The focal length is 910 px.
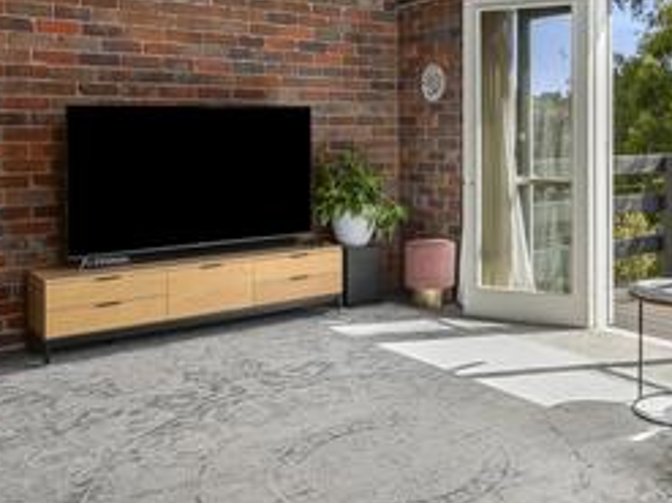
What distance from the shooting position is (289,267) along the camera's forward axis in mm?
5611

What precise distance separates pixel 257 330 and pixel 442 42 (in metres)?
2.25

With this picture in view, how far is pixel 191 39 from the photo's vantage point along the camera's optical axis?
5618mm

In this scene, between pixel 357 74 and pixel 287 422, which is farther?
pixel 357 74

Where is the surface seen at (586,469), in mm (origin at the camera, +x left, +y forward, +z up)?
(-853, 3053, -739)

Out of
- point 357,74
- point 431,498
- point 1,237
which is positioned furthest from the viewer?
point 357,74

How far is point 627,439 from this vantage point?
10.8 feet

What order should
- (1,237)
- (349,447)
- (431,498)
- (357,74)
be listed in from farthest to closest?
(357,74)
(1,237)
(349,447)
(431,498)

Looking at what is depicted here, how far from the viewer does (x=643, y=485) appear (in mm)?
2878

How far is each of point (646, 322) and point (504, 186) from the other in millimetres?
1236

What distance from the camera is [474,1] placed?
5633 mm

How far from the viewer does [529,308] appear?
18.1 feet

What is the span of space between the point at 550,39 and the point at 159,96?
2.36 m

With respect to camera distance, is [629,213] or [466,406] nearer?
[466,406]

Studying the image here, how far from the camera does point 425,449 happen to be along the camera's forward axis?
335 centimetres

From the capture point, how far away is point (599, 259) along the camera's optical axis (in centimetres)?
519

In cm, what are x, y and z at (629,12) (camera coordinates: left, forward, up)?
(-181, 532, 148)

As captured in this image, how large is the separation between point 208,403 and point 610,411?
5.57ft

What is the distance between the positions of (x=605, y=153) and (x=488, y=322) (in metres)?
1.25

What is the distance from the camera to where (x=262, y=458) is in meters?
3.38

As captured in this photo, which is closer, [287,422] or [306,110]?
[287,422]

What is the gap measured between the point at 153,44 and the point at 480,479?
3.49 meters

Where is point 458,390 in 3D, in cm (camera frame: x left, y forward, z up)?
(-56, 407, -61)
